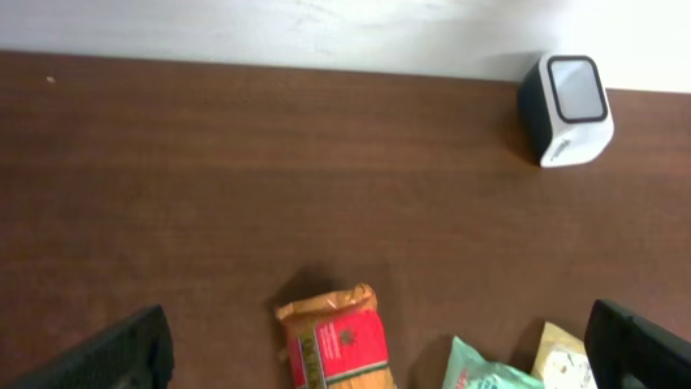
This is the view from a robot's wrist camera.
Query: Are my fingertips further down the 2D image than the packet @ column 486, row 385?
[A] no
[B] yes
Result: A
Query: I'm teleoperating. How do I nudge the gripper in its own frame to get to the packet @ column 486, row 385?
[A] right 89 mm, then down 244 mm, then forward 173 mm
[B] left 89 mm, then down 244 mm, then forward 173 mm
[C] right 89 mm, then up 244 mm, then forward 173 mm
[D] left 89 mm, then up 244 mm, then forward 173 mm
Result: A
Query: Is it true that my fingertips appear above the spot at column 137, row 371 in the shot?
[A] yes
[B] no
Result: A
